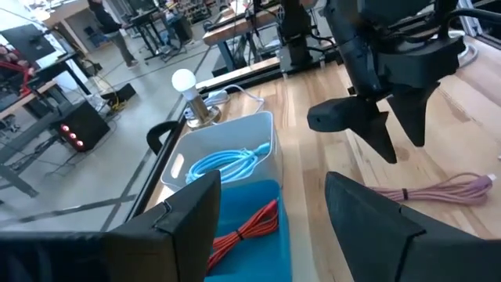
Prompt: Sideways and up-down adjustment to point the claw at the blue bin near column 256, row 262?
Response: 0.5 cm to the left and 21.5 cm down, then it's aligned.

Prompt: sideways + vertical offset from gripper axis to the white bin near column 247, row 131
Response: To line the gripper up with the white bin near column 247, row 131 in its own frame, it should move 2.1 cm to the left and 9.7 cm down.

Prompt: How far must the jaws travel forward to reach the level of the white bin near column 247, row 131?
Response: The white bin near column 247, row 131: 39.0 cm.

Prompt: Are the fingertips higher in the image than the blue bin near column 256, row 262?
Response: Yes.

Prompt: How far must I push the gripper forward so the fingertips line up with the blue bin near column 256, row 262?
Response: Around 17.3 cm to go.

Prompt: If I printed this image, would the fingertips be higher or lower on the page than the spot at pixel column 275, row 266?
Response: The fingertips are higher in the image.

